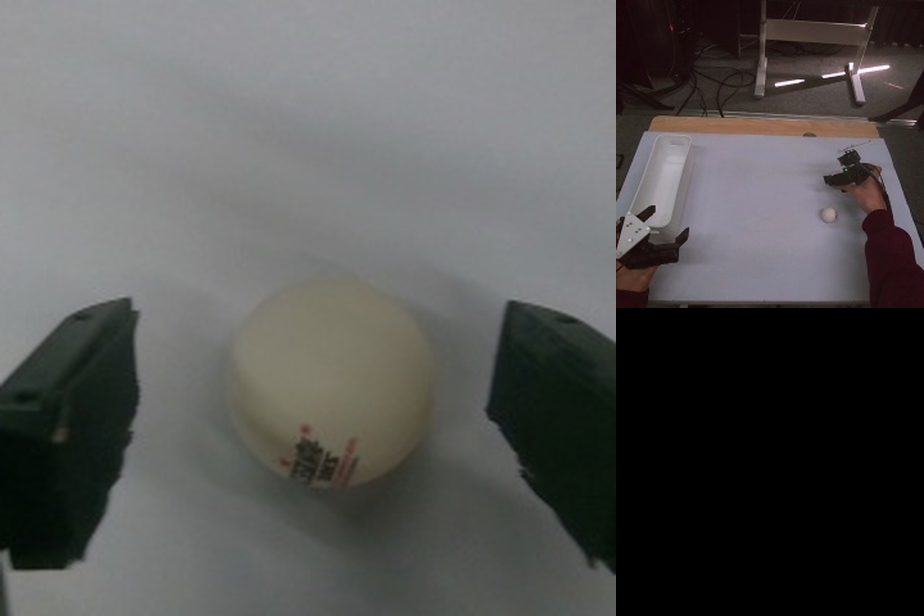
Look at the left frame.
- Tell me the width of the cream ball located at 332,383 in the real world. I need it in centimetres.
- 3.6 cm
